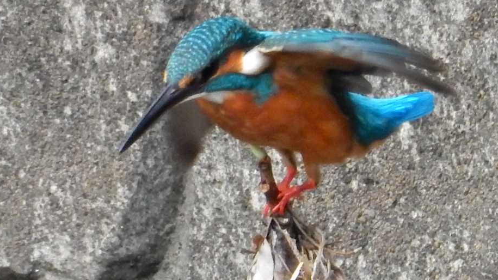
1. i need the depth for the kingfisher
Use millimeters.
It's about 1007 mm away.
